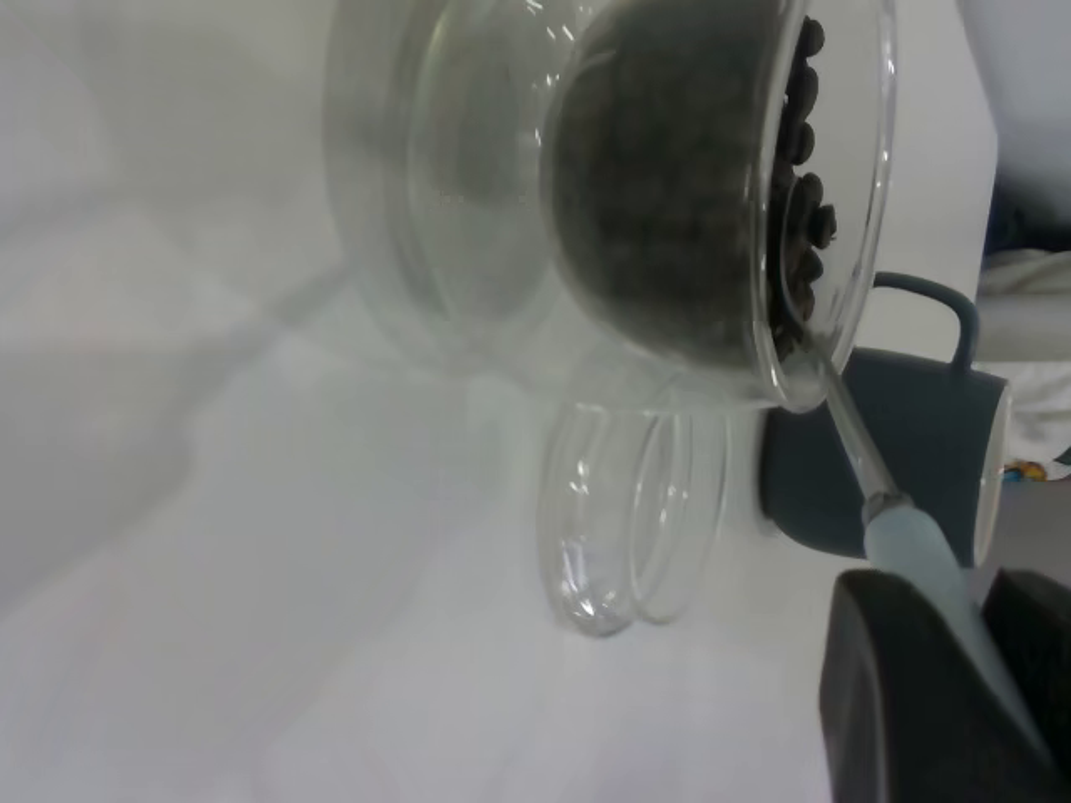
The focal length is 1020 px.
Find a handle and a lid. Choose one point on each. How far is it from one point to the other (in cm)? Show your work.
Handle: at (958, 301), depth ≈ 43.1 cm
Lid: at (633, 480), depth ≈ 33.2 cm
Difference across the image ≈ 15.9 cm
Depth difference = 43.1 - 33.2 = 9.9 cm
Total distance = √(difference across the image² + depth difference²) = √(15.9² + 9.9²) = 18.7 cm
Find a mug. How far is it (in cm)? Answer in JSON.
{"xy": [934, 417], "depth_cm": 41.3}
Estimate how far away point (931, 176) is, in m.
0.72
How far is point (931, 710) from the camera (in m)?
0.10
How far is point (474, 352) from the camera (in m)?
0.24
